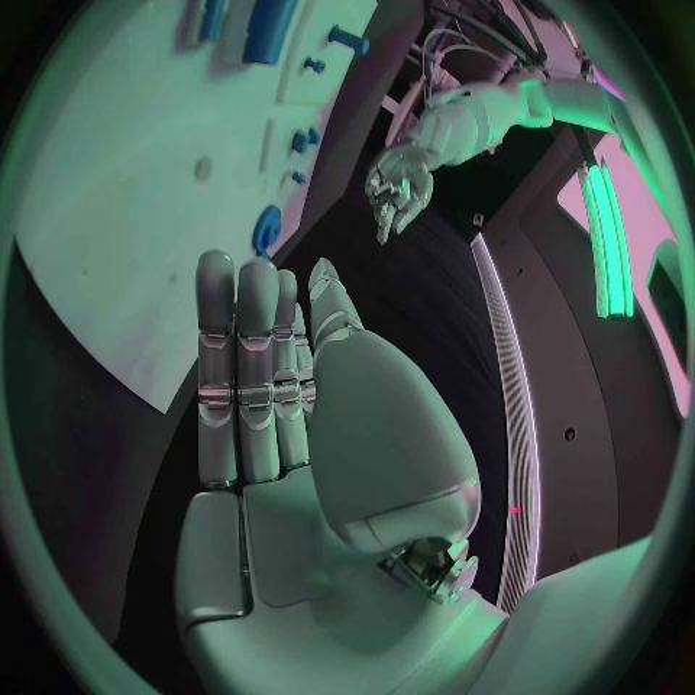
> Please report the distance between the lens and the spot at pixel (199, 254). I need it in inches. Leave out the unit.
6.1
